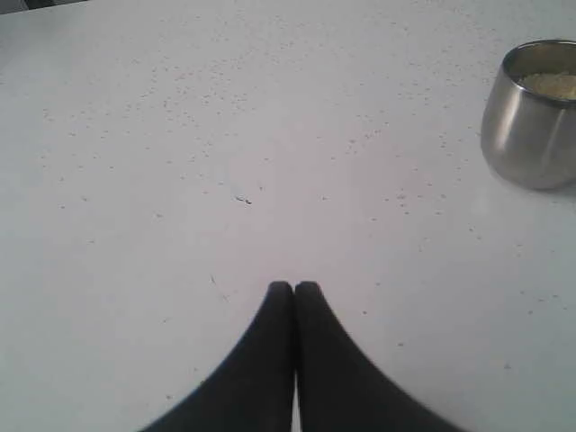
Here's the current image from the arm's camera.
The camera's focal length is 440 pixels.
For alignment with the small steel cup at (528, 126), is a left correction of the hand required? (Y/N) N
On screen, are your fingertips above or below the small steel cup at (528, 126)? below
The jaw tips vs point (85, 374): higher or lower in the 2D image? higher
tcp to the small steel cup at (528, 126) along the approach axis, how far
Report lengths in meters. 0.156 m
